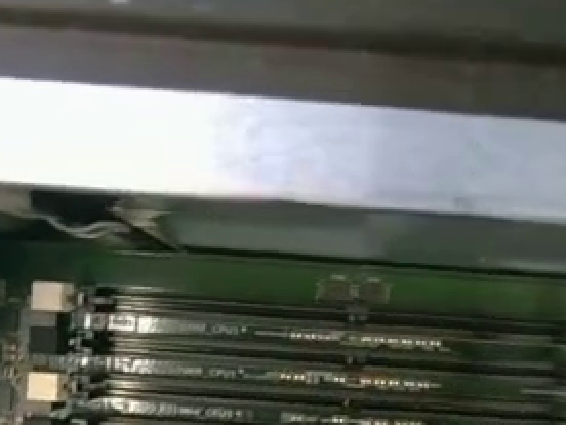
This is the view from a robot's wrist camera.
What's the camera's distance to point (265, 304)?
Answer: 0.198 meters
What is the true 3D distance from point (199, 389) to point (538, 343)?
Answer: 0.083 meters
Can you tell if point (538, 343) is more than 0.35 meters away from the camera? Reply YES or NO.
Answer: NO
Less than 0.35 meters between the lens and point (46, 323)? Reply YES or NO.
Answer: YES
